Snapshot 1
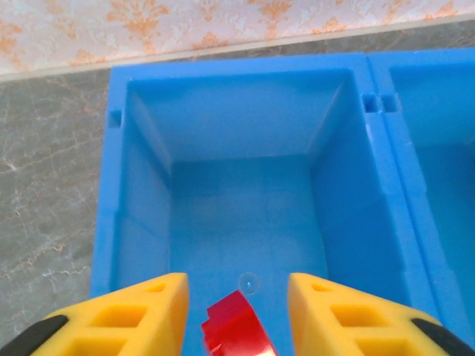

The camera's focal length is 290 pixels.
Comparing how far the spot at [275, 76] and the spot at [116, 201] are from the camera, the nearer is the spot at [116, 201].
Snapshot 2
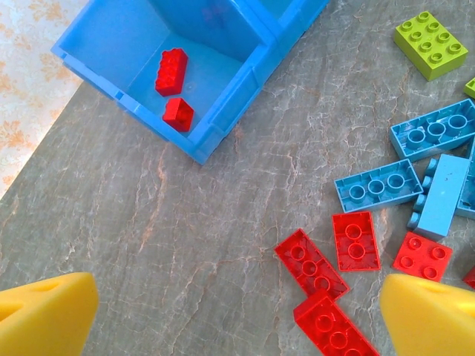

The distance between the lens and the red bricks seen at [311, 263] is 25.3 centimetres.
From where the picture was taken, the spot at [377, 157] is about 27.8 centimetres away.
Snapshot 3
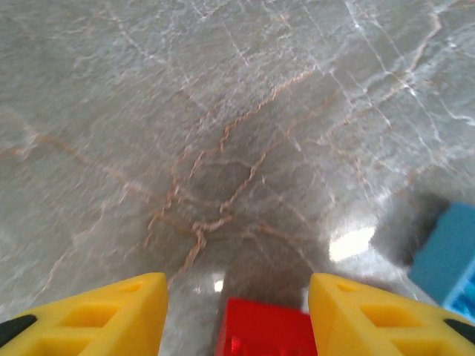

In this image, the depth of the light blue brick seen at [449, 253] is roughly 9.2 centimetres.
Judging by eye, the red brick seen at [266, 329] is 9.5 centimetres from the camera.
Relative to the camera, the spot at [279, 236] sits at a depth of 10.7 centimetres.
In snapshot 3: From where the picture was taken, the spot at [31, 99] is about 9.8 centimetres away.
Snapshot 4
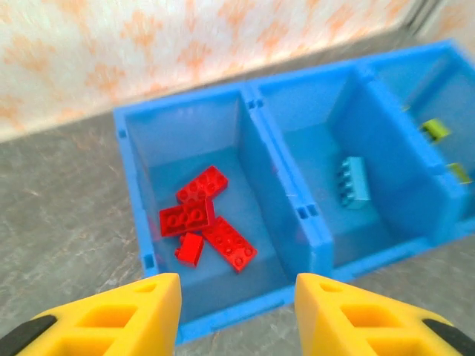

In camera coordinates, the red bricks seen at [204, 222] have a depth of 34.2 centimetres.
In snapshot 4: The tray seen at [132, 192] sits 26.7 centimetres from the camera.
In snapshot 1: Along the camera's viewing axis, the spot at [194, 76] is 16.8 centimetres out.
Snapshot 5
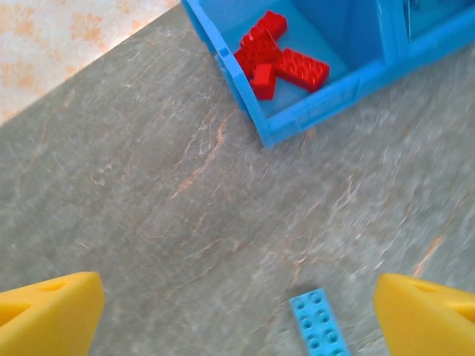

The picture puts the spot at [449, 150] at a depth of 29.4 centimetres.
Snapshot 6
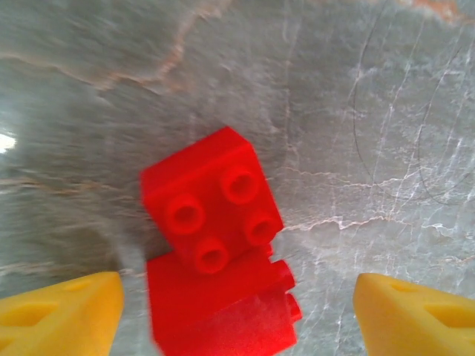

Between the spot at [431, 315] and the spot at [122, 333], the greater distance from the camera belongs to the spot at [122, 333].
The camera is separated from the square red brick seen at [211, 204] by 7.8 centimetres.
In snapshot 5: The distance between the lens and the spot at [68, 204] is 40.3 centimetres.
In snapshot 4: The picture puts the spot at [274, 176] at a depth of 29.8 centimetres.
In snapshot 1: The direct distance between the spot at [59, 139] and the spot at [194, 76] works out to 18.5 centimetres.
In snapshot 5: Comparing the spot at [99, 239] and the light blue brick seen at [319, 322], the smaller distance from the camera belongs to the light blue brick seen at [319, 322].
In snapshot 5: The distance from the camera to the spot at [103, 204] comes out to 38.7 centimetres.
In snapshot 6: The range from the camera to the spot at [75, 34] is 7.0 centimetres.
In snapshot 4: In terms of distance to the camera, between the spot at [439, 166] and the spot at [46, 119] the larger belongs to the spot at [46, 119].
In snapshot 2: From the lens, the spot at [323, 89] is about 32.4 centimetres away.
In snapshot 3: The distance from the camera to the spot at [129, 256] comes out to 10.8 centimetres.
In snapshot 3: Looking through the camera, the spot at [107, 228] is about 10.6 centimetres away.
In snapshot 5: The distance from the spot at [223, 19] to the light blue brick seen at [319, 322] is 40.5 centimetres.
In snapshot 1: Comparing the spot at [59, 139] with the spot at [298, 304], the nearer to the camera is the spot at [298, 304].
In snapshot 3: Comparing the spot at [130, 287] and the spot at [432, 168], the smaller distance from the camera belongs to the spot at [130, 287].
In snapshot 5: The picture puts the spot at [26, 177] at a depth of 44.6 centimetres.
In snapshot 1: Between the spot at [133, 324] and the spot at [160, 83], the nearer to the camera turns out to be the spot at [133, 324].
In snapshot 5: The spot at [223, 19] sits 42.0 centimetres from the camera.
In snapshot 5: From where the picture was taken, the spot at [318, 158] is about 32.9 centimetres away.
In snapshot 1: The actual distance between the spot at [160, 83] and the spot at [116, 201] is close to 7.4 centimetres.
